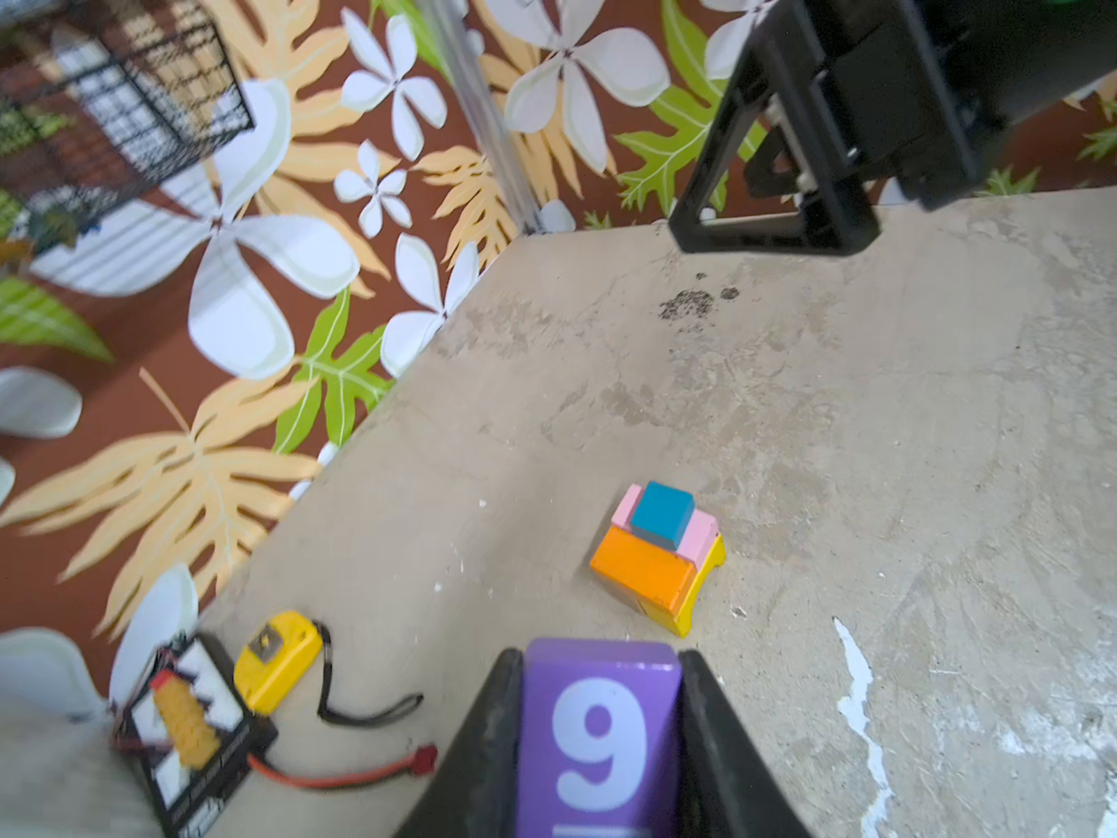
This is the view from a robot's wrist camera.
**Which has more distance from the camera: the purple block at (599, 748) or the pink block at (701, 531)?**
the pink block

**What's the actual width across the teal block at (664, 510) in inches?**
~1.2 inches

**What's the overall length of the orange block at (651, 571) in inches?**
~2.2 inches

